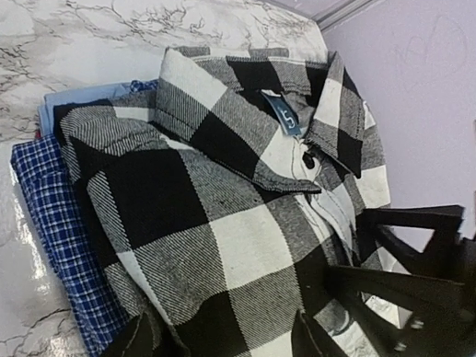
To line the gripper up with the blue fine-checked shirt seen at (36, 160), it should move 10 cm to the left and 3 cm up.
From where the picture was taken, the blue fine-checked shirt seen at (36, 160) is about 16 cm away.
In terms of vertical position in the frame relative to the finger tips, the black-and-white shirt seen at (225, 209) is further up.
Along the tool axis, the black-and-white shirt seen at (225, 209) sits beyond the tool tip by 6 cm.
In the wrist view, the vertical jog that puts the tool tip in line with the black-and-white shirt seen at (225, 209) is 1 cm up.
